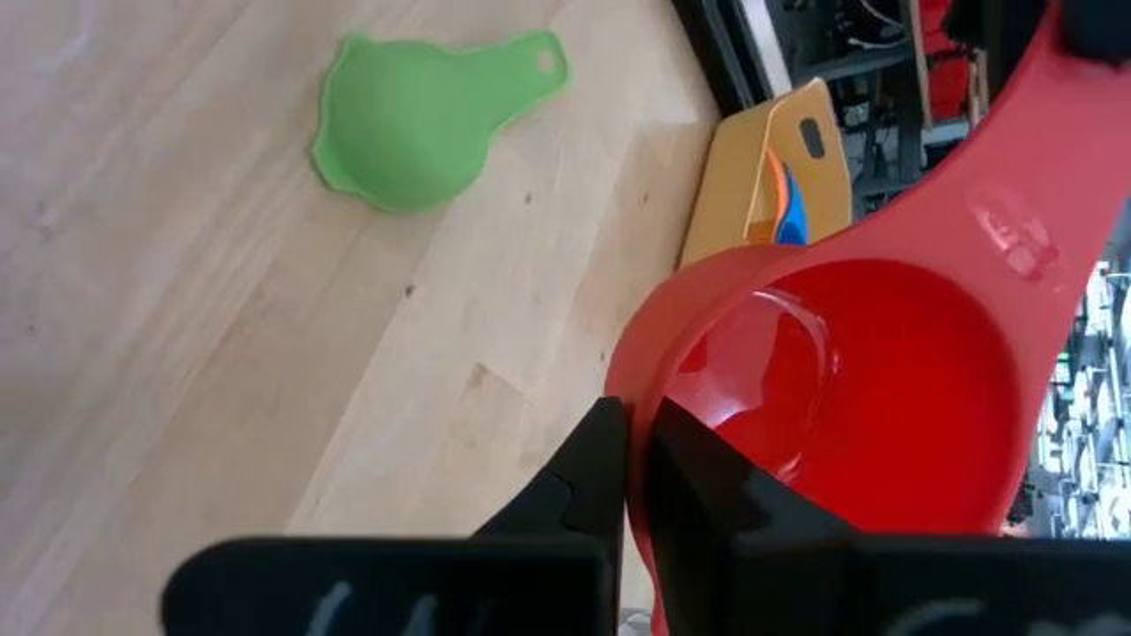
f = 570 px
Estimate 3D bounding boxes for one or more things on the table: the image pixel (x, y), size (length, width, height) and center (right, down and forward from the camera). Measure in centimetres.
1. green spoon rest: [407, 126], [13.3, 5.7, 3.0], [-4.0, -9.3, 22.1] cm

